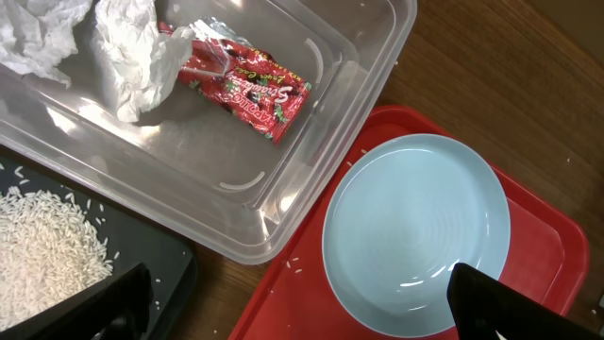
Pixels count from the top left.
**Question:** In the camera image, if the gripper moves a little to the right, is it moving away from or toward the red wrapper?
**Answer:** away from

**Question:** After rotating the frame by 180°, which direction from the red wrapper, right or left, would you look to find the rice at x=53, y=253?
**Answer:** right

